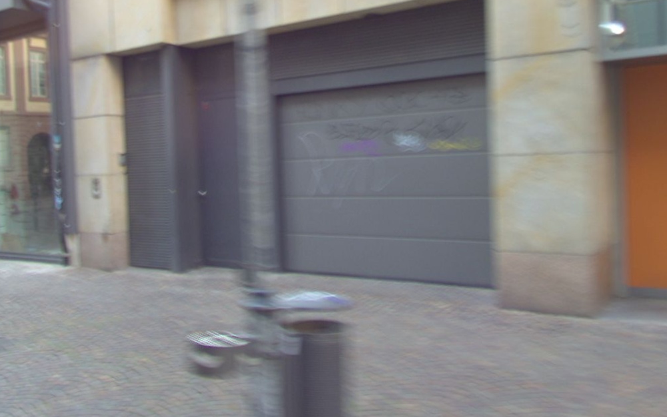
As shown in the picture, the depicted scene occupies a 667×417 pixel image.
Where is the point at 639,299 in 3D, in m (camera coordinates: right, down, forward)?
(2.99, 0.86, 6.96)

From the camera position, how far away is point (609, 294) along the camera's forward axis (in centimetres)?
658

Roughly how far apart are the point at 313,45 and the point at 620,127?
3580 millimetres

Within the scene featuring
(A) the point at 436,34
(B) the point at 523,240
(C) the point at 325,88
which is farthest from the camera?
(C) the point at 325,88

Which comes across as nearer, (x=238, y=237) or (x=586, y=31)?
(x=586, y=31)

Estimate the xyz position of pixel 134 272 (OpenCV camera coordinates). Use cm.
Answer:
(-293, 91, 956)

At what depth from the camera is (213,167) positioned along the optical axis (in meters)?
9.26

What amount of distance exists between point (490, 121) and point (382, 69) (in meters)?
1.39

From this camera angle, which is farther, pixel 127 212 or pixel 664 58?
pixel 127 212

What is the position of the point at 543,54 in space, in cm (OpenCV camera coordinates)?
(189, -136, 624)

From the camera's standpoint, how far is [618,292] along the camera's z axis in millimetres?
7024

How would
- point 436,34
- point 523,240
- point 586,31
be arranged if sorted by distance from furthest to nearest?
1. point 436,34
2. point 523,240
3. point 586,31

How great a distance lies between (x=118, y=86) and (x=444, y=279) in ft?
17.7

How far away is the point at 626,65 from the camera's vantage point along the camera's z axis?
6.87 metres

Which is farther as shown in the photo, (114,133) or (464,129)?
(114,133)

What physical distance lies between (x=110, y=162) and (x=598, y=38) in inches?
257

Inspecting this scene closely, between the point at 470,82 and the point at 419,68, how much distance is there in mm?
578

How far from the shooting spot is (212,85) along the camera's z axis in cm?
910

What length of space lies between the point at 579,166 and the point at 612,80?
45.6 inches

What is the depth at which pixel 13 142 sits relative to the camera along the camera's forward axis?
1160cm

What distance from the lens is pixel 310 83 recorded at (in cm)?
837

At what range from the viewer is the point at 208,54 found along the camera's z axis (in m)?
9.14

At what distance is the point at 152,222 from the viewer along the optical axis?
371 inches
